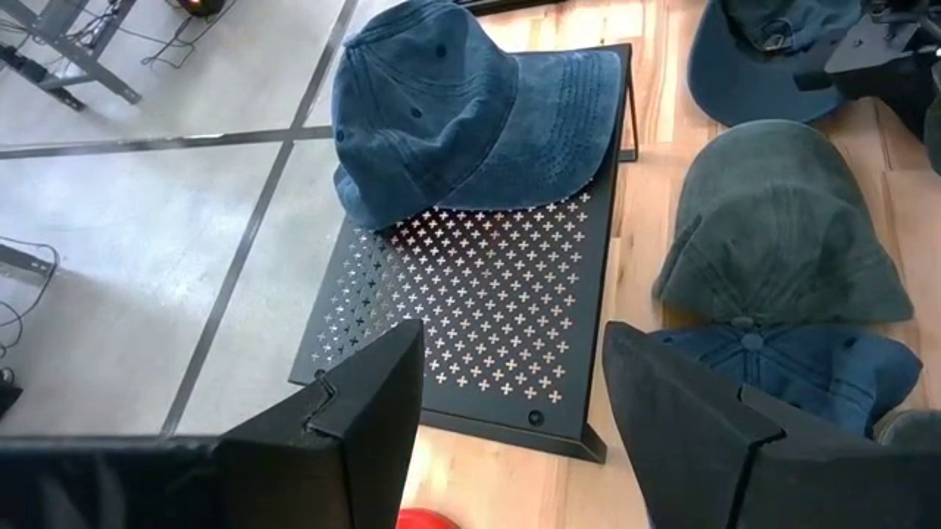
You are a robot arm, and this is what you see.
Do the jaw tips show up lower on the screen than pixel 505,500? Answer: no
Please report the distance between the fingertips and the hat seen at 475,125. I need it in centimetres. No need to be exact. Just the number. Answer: 27
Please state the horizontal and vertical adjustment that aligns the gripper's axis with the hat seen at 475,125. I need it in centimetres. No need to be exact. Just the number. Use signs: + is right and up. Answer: (-1, 3)
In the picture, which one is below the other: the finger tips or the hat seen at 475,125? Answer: the finger tips
